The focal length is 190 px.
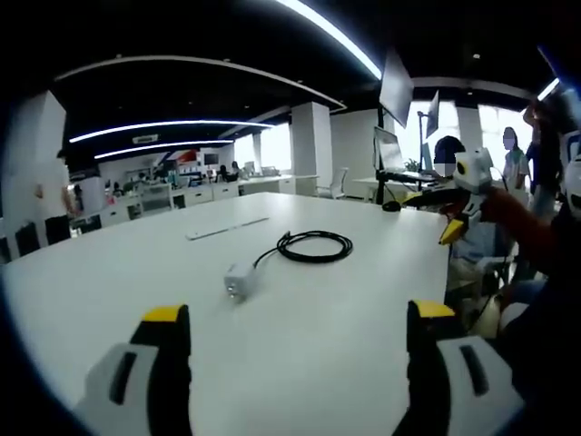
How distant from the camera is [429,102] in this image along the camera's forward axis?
2.986 metres

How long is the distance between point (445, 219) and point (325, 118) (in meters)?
4.672

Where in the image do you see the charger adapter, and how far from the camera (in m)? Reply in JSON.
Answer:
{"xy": [238, 280], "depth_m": 0.247}

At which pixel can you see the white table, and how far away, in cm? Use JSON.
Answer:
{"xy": [345, 328], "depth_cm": 19.2}

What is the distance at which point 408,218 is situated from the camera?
59.9cm

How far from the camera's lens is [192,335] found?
0.574 ft

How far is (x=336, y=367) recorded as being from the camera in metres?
0.140

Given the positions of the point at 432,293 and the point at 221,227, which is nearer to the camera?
the point at 432,293

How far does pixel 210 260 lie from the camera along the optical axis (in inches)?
14.83

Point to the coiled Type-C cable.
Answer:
(314, 244)

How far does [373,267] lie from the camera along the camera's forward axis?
321mm

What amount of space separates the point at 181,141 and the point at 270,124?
3328 mm

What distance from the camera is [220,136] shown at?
21.319 feet

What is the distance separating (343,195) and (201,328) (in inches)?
129.82

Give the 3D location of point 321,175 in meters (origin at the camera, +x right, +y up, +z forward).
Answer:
(0.664, 1.039, 4.617)

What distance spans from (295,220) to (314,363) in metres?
0.523

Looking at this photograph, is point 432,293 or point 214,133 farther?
point 214,133

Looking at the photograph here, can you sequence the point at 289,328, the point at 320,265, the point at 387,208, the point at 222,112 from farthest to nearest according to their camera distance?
the point at 222,112
the point at 387,208
the point at 320,265
the point at 289,328

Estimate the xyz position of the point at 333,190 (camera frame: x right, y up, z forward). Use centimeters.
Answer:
(67.2, 48.1, 326.0)

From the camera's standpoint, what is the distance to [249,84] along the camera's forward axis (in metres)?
3.088
